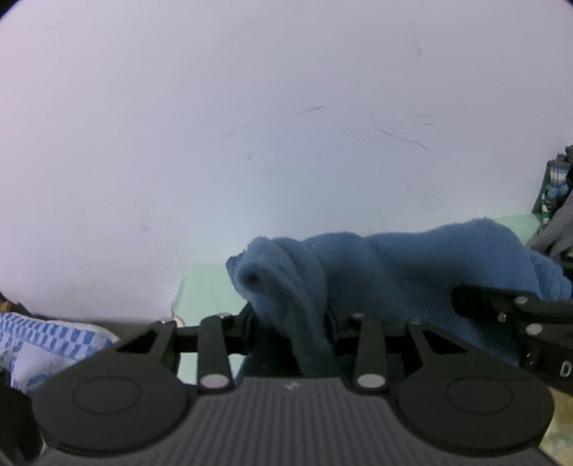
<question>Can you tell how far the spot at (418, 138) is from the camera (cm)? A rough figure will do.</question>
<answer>23 cm</answer>
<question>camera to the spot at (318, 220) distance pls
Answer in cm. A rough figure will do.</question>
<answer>28 cm</answer>
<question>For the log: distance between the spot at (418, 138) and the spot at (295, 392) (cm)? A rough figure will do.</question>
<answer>25 cm</answer>
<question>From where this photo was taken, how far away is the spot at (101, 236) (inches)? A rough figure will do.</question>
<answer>10 in</answer>
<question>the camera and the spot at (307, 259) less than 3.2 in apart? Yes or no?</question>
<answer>No</answer>
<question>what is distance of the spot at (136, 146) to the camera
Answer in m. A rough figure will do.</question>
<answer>0.21 m</answer>
